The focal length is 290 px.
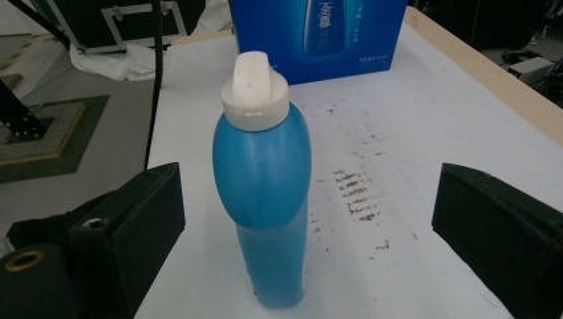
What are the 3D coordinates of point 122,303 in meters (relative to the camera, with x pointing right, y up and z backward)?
(-0.034, -0.031, -0.061)

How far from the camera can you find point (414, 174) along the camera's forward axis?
1.093ft

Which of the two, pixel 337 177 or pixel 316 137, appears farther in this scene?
pixel 316 137

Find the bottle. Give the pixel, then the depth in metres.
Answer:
(264, 200), 0.131 metres

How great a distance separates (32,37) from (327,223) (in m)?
3.081

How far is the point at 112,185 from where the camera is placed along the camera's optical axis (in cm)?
122.4

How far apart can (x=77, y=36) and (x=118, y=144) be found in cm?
92.2

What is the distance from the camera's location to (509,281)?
0.224 feet

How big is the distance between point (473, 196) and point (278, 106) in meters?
0.078

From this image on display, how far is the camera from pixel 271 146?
12.7cm

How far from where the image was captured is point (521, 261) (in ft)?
0.212

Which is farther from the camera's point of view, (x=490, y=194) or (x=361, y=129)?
(x=361, y=129)

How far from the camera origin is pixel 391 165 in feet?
1.131

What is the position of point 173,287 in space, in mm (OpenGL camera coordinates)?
(-98, -117, -262)

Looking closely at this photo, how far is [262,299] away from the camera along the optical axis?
22.8 cm

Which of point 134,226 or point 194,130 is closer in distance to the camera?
point 134,226

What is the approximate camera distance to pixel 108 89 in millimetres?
1734

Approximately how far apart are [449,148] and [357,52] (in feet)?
0.662
